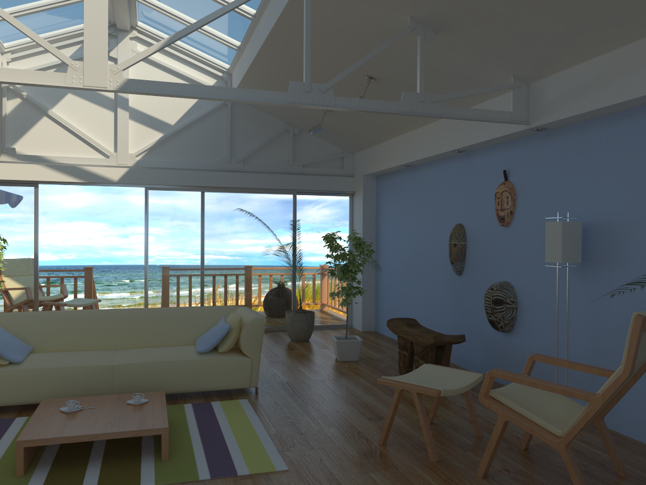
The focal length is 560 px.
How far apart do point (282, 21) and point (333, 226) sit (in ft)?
12.2

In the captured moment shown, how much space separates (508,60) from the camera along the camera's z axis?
13.8 ft

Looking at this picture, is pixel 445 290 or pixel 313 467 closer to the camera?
pixel 313 467

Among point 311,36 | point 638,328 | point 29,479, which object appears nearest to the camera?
point 638,328

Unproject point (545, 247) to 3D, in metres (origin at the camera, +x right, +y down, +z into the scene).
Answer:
(1.81, 0.04, 4.55)

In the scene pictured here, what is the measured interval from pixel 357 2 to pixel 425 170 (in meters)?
2.69

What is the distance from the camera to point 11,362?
419 centimetres

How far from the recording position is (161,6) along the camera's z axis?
642cm

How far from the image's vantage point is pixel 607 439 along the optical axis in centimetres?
317

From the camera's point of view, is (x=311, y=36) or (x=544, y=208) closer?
(x=544, y=208)

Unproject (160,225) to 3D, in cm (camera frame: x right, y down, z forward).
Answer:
(-216, -23, 743)

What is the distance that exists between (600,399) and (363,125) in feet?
15.8

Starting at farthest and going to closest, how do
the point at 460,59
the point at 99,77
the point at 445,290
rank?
the point at 445,290 > the point at 460,59 > the point at 99,77

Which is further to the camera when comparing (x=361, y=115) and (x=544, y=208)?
(x=361, y=115)

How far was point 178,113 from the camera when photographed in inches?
296

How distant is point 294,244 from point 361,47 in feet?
10.1

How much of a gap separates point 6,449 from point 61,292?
19.5ft

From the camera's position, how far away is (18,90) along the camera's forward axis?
271 inches

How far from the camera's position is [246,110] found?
7.79m

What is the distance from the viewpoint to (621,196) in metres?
3.82

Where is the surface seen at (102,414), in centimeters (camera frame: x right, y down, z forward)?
(-137, 107, 348)

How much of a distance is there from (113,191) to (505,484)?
40.3 ft

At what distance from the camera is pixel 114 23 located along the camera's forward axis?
7170mm
